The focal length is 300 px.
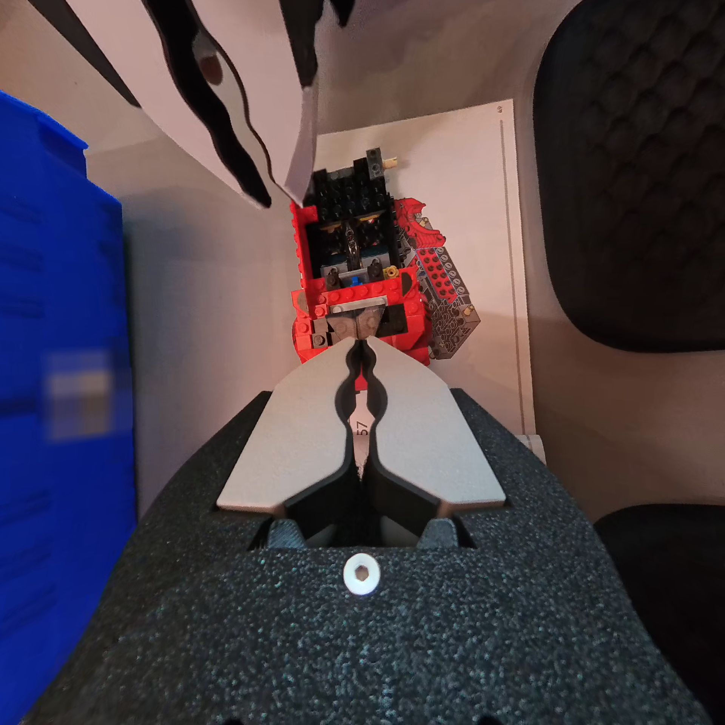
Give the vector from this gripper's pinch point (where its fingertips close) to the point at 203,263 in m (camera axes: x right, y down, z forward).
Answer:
(-0.106, -0.058, 0.059)

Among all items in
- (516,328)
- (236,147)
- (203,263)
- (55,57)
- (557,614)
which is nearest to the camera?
(557,614)

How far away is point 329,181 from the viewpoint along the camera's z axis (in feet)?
0.571

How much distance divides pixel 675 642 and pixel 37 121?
15.32 inches

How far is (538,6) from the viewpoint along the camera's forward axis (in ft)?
0.557

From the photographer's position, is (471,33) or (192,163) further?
(192,163)

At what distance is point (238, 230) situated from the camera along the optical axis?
0.654 feet

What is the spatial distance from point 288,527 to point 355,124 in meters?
0.220

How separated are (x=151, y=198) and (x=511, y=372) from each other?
26.2cm

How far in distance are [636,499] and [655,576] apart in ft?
0.107

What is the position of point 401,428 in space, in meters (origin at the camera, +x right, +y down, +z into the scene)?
(0.010, 0.018, 0.082)

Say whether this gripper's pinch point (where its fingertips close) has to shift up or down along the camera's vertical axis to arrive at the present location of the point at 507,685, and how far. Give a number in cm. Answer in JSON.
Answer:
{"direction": "down", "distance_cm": 5.0}

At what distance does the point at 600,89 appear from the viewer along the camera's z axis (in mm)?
146

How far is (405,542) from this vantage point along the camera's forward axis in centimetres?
16.5

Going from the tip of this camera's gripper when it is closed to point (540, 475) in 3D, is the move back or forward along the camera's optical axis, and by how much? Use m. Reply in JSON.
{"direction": "back", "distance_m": 0.075}

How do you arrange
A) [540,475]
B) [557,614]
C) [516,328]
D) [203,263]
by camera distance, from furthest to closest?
1. [203,263]
2. [516,328]
3. [540,475]
4. [557,614]

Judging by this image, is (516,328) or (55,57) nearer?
(516,328)

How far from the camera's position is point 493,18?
0.571ft

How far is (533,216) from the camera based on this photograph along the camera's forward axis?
0.167 m

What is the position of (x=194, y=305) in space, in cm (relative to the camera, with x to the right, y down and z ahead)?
(-11.2, -3.8, 20.3)

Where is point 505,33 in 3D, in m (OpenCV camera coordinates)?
(0.081, -0.186, 0.172)

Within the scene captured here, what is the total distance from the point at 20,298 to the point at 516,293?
0.247 meters

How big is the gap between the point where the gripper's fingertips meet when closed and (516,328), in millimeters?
86

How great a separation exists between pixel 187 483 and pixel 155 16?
0.135m

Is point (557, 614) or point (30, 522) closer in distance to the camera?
point (557, 614)

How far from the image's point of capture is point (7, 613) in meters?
0.131

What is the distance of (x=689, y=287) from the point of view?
0.449 feet
